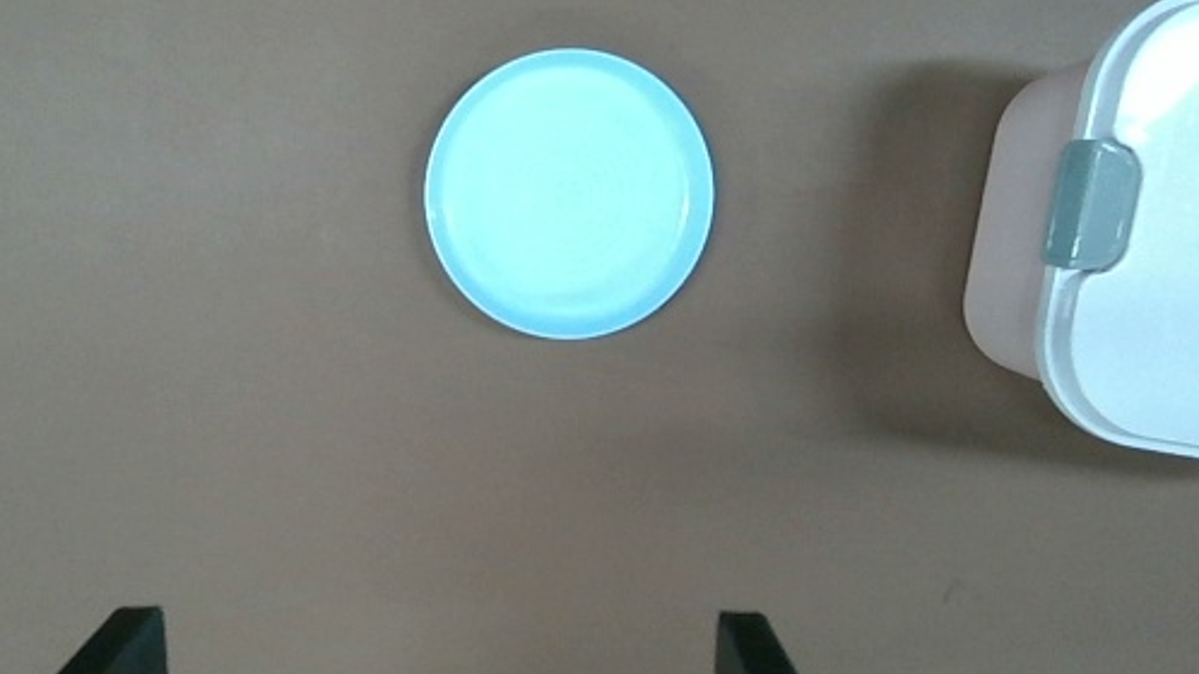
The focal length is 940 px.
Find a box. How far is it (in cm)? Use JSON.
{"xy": [1166, 208], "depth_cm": 46.9}
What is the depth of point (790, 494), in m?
0.644
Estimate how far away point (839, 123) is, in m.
0.618
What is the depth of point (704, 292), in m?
0.629
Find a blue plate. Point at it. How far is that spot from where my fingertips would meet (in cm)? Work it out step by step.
Where the fingertips would meet: pixel (440, 664), depth ~ 16.4 cm
Blue plate: pixel (569, 193), depth ~ 61.5 cm
Ahead = object depth - fingertip depth = 61.5 - 16.4 = 45.1 cm
Right of the fingertips ~ 5.7 cm
Down from the fingertips ~ -14.0 cm
Distance = sqrt(ahead**2 + right**2 + down**2) = sqrt(45.1**2 + 5.7**2 + (-14.0)**2) = 47.6 cm
